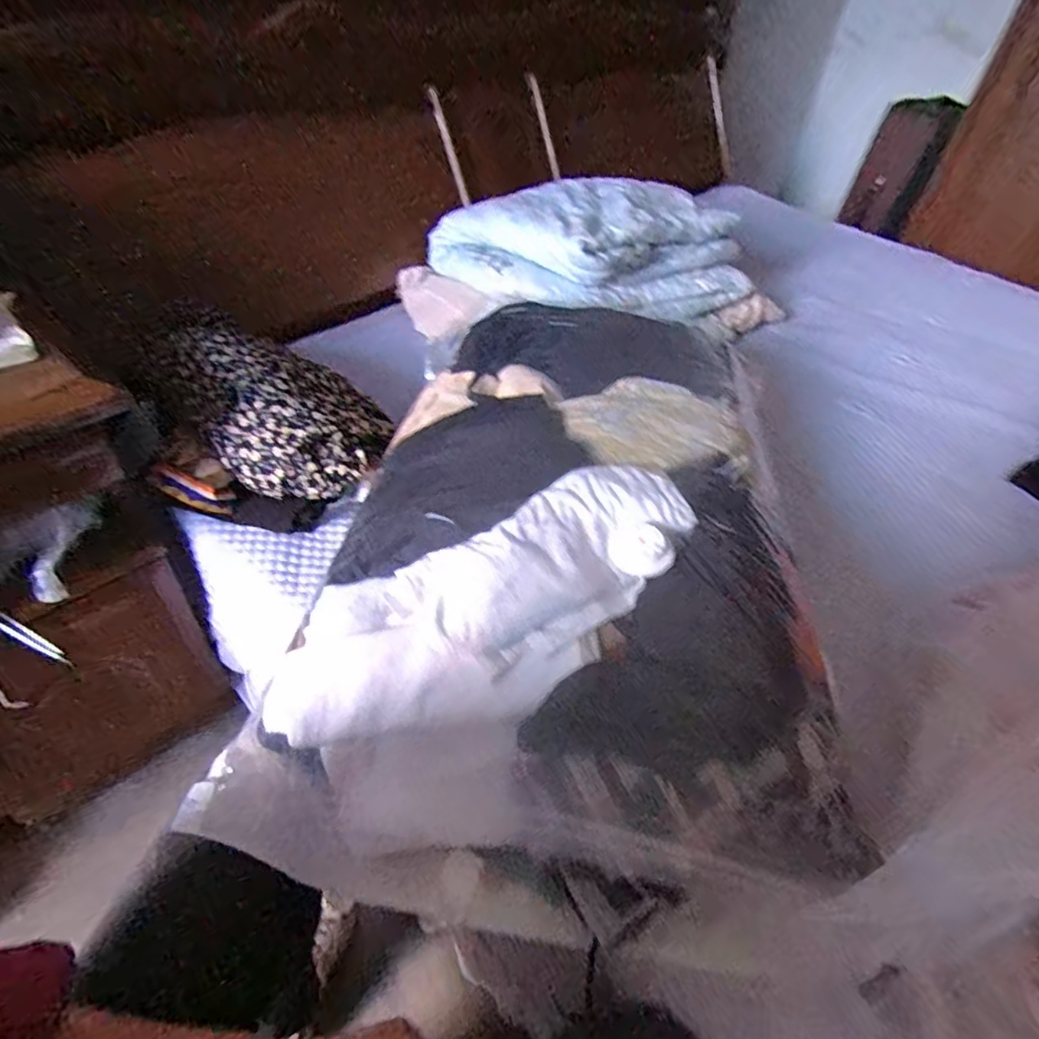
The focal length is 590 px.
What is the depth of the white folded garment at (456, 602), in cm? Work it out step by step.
Edge pixels: (261, 725), (698, 522)
Real size ≈ 39.5 cm
Size in the image = √((698 - 261)² + (725 - 522)²) = 482 px
Distance from the camera = focal length × real size / size in the image = 590 × 39.5 / 482 = 48.4 cm
